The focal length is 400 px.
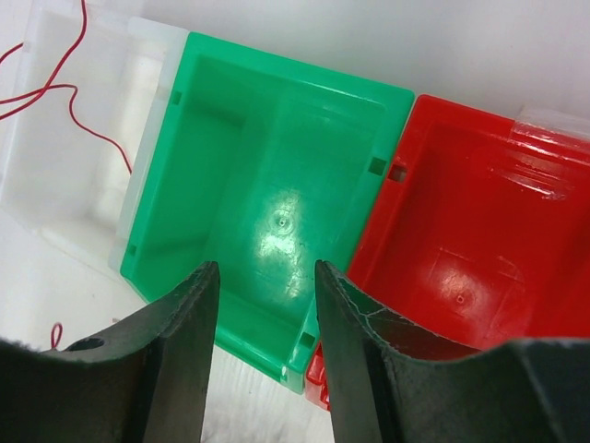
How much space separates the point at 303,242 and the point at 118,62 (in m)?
0.20

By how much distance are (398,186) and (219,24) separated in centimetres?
19.5

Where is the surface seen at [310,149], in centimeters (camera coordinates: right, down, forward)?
(1.0, -4.8, 26.8)

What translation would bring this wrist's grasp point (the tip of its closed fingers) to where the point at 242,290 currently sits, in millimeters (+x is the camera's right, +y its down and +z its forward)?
(-27, 33, 140)

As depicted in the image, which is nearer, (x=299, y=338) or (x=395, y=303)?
(x=299, y=338)

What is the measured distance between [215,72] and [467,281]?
19.0 cm

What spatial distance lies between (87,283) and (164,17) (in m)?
0.23

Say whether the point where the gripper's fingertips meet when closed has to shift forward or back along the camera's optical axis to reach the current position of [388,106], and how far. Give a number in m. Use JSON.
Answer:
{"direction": "forward", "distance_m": 0.030}

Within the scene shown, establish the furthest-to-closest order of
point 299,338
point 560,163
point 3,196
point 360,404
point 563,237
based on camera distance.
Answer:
point 3,196 > point 563,237 > point 299,338 > point 560,163 > point 360,404

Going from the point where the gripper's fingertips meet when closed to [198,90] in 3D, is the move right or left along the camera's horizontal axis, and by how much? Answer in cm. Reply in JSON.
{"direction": "left", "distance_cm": 4.1}

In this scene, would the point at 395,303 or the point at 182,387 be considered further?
the point at 395,303

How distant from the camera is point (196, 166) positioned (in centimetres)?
24.2

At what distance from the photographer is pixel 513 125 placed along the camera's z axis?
16.3 centimetres

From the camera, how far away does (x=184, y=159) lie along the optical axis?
228mm

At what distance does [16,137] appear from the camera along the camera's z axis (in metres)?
0.25

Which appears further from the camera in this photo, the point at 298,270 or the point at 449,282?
the point at 298,270

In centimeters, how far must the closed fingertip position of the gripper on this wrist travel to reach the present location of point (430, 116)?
9.5

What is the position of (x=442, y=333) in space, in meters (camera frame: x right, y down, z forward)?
(0.090, 0.069, 0.250)

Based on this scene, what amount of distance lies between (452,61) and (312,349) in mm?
184

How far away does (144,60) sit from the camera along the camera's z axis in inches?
11.97

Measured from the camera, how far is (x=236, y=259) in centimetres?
28.9

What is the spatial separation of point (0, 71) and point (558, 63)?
0.45 m

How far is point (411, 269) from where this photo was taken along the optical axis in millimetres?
254

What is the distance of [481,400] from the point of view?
0.123 ft

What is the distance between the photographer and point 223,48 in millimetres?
200

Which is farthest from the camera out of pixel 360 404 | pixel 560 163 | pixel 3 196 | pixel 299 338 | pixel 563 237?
pixel 3 196

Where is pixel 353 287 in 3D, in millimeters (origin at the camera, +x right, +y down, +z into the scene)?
(16, 19, 114)
